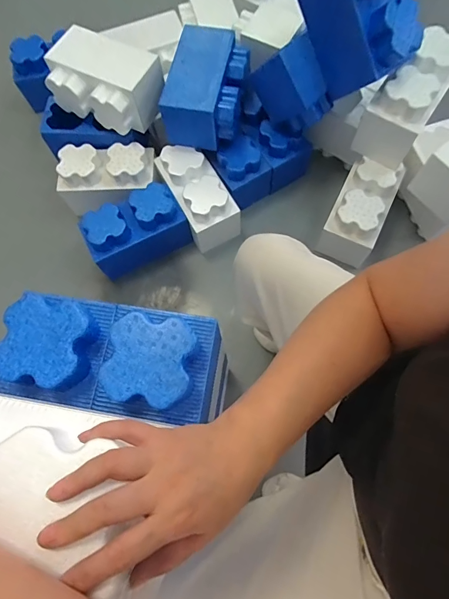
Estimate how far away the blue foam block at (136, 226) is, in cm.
111.0
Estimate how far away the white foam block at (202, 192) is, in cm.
114.9
